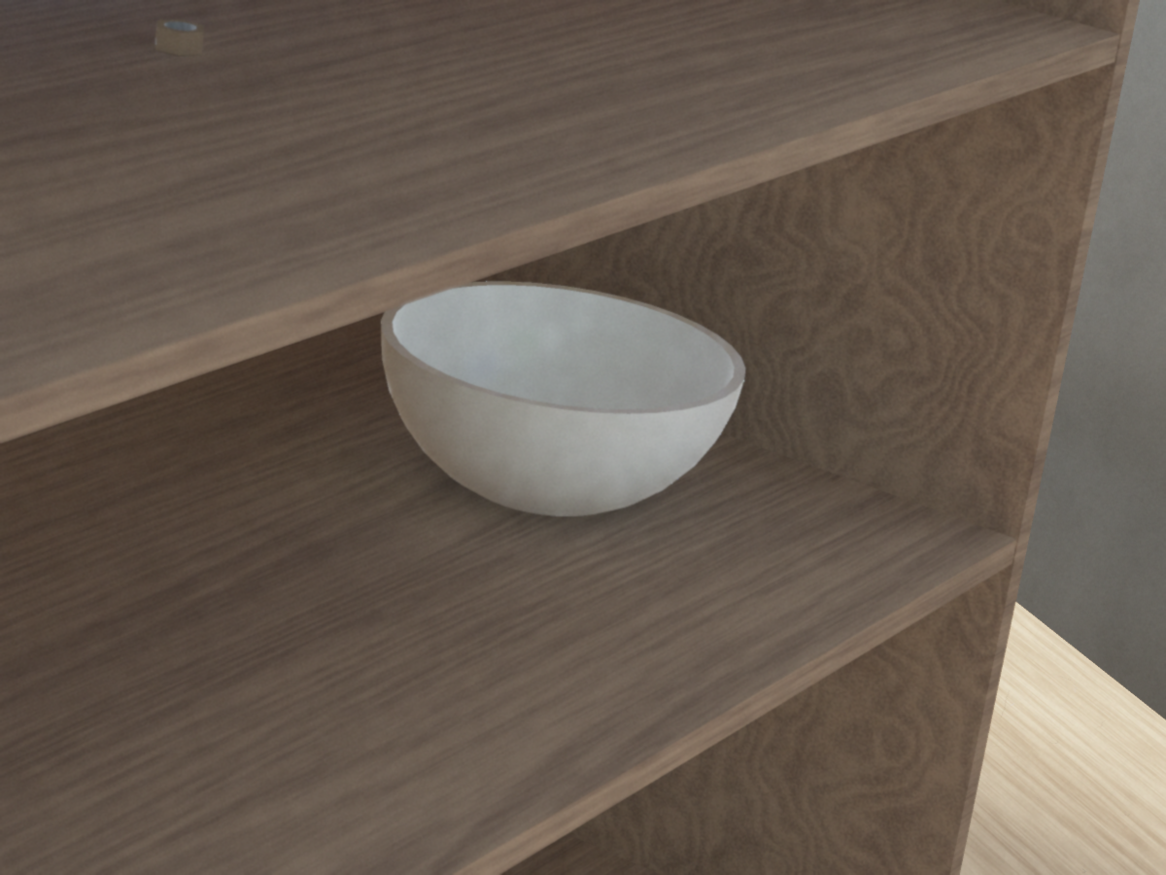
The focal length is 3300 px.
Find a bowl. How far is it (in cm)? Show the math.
Position in the image: (564, 368)
Edge pixels: (386, 374), (723, 427)
Size in pixels = sqrt((723 - 386)^2 + (427 - 374)^2) = 341 px
Physical size: about 8.6 cm
Depth = focal length * physical size / size in pixels = 3300 * 8.6 / 341 = 83.2 cm
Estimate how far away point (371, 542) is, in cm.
81.2
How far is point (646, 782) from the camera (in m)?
0.725
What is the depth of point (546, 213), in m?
0.617
